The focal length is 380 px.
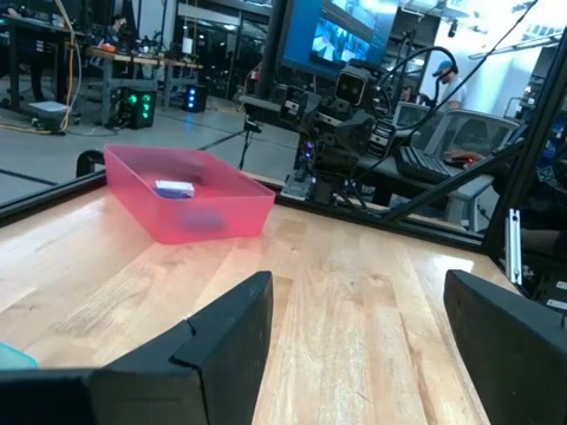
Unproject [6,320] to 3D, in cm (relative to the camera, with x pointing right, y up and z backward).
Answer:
(-23.2, -9.1, -34.5)

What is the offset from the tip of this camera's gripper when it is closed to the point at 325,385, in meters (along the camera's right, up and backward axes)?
(0.016, -0.133, -0.226)

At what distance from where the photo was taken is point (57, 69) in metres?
3.94

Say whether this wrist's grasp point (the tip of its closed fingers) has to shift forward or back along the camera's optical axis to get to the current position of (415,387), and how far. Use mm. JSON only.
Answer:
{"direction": "forward", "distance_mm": 240}

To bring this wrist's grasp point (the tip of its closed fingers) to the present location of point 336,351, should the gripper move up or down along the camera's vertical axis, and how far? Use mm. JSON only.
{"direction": "down", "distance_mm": 120}

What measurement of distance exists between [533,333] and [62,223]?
56.3 centimetres

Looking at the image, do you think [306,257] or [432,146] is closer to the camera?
[306,257]

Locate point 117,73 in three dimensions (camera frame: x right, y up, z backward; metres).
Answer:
(-1.884, 1.588, -4.590)

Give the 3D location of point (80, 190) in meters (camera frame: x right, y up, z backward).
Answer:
(-0.310, 0.033, -0.621)

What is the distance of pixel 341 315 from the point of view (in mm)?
441

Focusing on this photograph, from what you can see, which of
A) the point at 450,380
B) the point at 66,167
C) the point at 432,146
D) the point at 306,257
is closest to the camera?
the point at 450,380

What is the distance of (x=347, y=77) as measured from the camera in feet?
1.91

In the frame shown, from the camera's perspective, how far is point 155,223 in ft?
1.70

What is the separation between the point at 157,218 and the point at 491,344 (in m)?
0.48

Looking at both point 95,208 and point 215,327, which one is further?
point 95,208

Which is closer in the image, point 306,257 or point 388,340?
point 388,340

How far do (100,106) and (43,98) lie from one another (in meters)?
0.71

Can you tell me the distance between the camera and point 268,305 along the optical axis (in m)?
0.10

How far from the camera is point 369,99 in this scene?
58.0 centimetres

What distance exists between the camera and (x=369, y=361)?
373 mm

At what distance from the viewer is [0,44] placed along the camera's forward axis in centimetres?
377.8

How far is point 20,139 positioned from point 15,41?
0.99 m

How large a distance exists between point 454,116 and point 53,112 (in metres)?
3.68

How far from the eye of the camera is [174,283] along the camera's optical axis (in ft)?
1.45

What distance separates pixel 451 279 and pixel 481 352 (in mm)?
21

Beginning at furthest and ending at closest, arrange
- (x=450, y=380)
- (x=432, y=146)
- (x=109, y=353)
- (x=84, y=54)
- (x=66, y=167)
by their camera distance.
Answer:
(x=84, y=54) → (x=66, y=167) → (x=432, y=146) → (x=450, y=380) → (x=109, y=353)

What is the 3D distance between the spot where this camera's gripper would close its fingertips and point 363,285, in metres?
0.43
